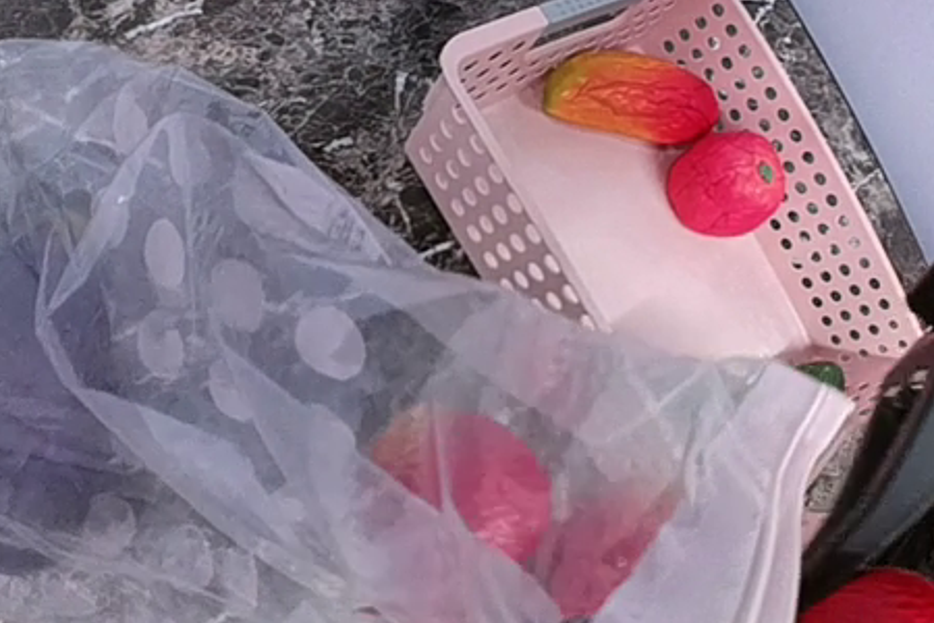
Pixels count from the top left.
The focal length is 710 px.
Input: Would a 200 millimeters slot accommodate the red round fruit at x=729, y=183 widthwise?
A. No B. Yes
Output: B
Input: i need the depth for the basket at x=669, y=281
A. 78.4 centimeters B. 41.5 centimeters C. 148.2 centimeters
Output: B
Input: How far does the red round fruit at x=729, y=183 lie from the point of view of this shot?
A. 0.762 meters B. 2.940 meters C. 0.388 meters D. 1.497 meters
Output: C
